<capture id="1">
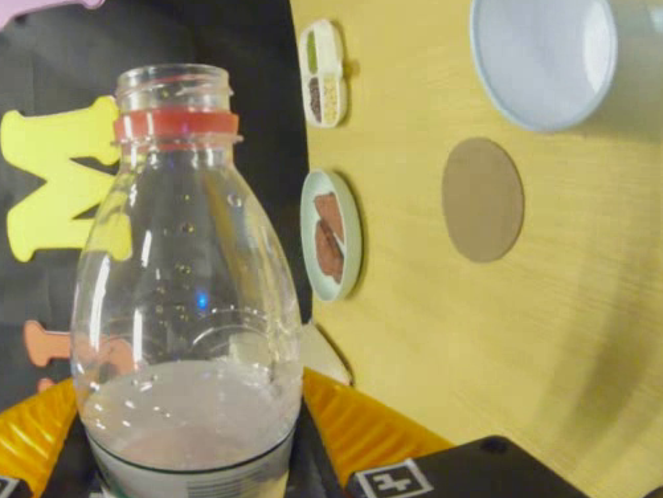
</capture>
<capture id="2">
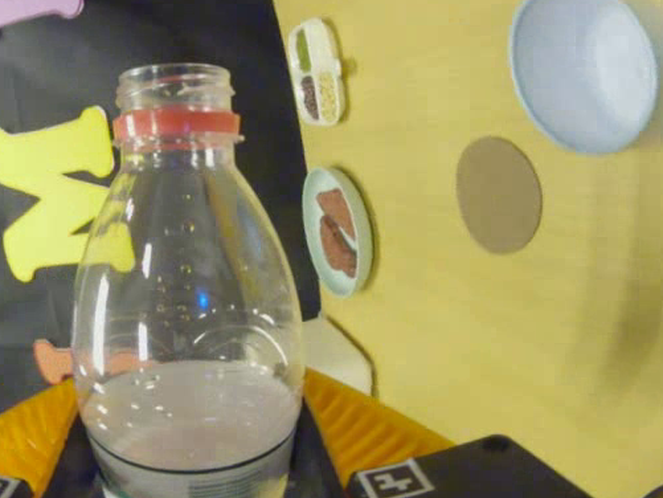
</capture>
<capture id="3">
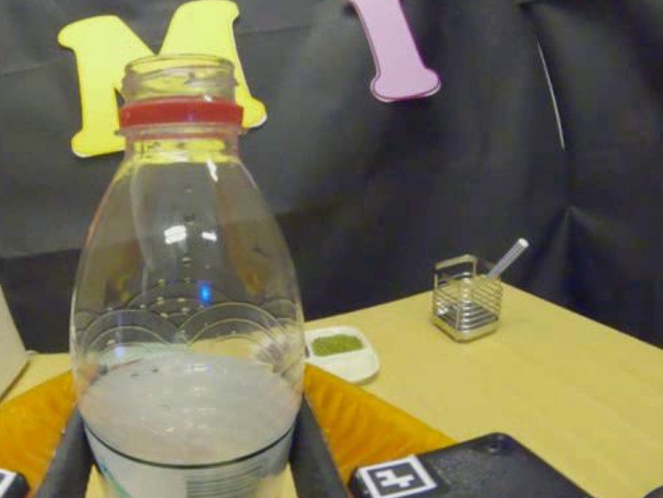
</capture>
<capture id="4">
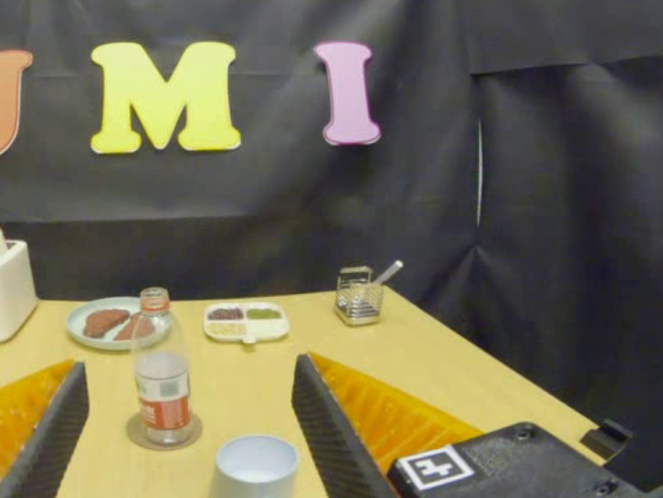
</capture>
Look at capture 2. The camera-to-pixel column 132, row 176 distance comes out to 3.4 inches.
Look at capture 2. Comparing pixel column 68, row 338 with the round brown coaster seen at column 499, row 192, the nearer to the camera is the round brown coaster seen at column 499, row 192.
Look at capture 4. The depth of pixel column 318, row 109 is 39.4 inches.
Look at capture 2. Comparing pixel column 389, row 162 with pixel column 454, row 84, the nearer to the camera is pixel column 454, row 84.
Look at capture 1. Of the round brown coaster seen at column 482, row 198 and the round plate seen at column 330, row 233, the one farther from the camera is the round plate.
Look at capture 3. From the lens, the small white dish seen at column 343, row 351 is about 22.6 inches away.
